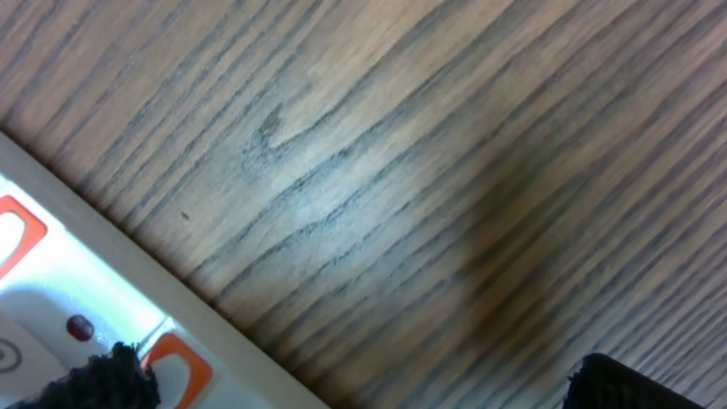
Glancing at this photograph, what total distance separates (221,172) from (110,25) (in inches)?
2.14

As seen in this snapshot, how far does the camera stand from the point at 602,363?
8.6 cm

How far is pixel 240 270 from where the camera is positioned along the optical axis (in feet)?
0.406

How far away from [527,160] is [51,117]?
13.7 cm

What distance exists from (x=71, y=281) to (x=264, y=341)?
0.050m

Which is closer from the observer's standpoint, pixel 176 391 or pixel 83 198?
pixel 176 391

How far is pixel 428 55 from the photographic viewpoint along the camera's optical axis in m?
0.116

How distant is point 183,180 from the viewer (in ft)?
0.412

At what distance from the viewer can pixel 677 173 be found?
0.108 metres

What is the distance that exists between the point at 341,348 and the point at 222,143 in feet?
0.215

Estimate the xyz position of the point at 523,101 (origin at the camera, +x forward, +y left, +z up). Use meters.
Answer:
(0.113, -0.041, 0.026)

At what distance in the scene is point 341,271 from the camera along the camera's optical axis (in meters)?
0.120

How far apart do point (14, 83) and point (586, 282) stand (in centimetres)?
17.2

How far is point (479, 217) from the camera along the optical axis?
11.5cm

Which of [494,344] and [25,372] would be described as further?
[494,344]

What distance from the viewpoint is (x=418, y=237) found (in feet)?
0.384

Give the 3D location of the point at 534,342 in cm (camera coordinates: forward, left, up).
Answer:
(11.3, -4.4, -3.6)

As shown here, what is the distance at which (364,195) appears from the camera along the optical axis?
119mm

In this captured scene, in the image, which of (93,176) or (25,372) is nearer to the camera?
(25,372)

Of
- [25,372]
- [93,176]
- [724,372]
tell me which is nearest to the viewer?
[25,372]

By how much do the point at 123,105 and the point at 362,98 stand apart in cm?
7.0

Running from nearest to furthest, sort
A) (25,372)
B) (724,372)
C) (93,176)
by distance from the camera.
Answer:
(25,372) → (724,372) → (93,176)

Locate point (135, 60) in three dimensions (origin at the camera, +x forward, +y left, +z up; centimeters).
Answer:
(12.7, 6.5, 4.1)
